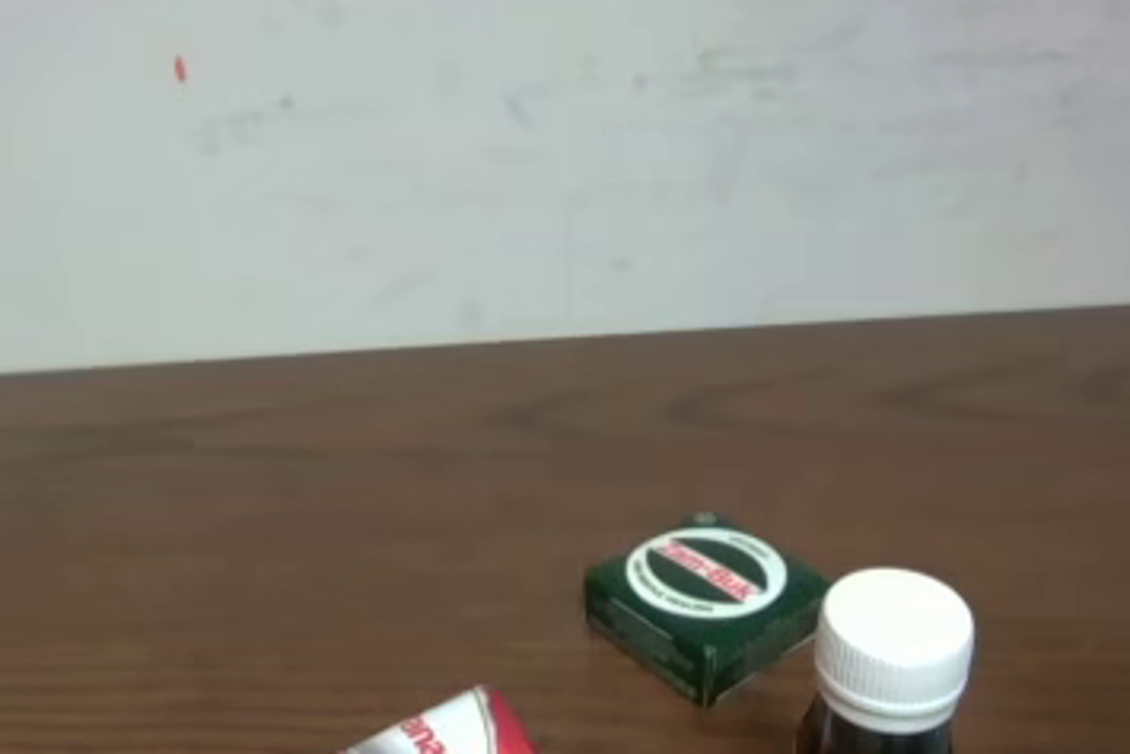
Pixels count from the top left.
Would the claim that the green box at (701, 599) is smaller than the white ribbed cap at (892, 621) be incorrect for the real objects? -> yes
Looking at this photo directly, which side of the picture is the white ribbed cap at (892, 621) on, right or left? -> right
